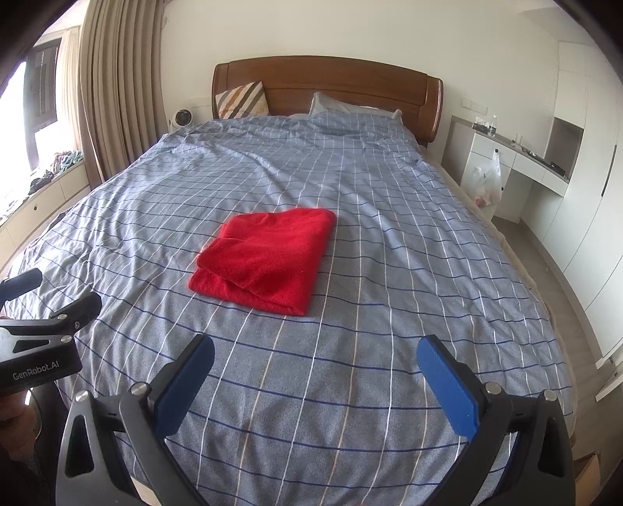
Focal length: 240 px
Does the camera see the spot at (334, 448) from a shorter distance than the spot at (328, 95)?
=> Yes.
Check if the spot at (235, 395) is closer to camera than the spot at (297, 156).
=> Yes.
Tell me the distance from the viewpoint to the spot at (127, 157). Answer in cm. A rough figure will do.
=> 151 cm.
